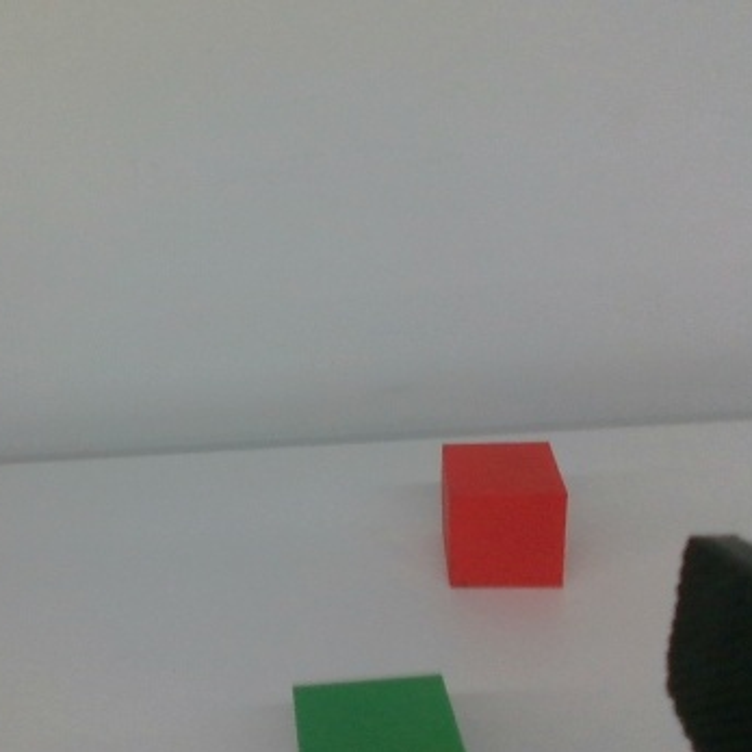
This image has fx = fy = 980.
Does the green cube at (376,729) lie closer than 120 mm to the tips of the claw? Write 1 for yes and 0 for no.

0

